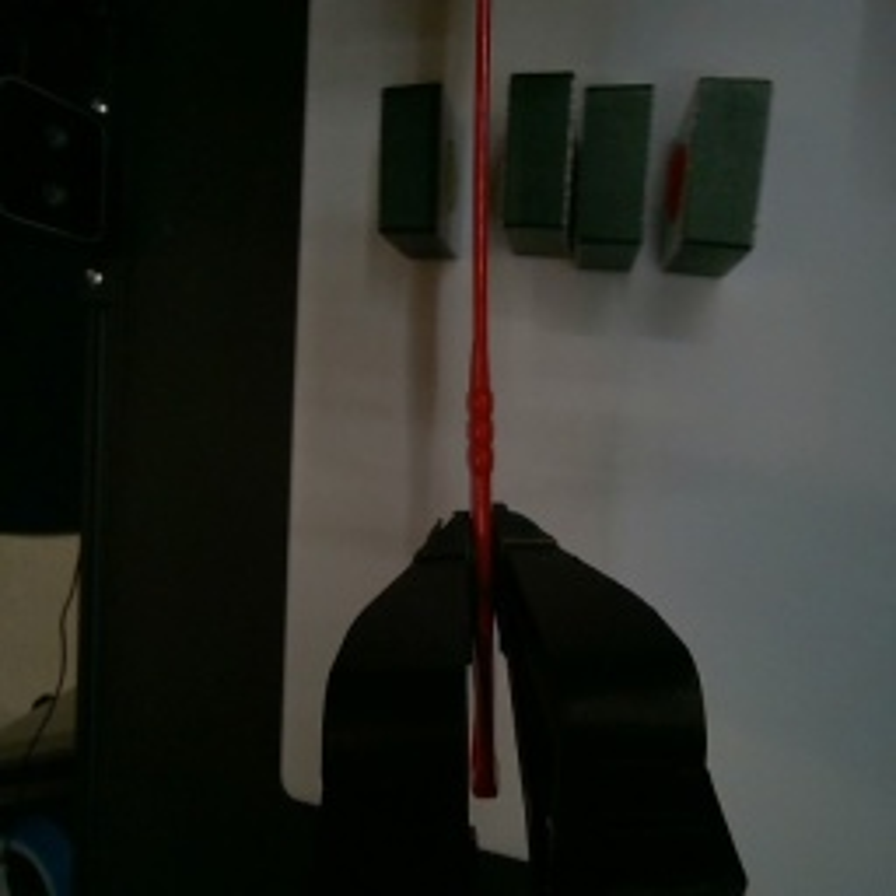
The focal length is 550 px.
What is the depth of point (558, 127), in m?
0.174
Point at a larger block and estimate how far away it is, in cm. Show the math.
Pixel: (540, 127)
Edges: (509, 164), (572, 164)
Apparent size = 572 − 509 = 63 px
Real size ≈ 2.0 cm
Distance from the camera = focal length × real size ÷ apparent size = 550 × 2.0 ÷ 63 = 17.5 cm
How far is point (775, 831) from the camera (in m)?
0.204
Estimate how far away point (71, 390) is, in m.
0.251
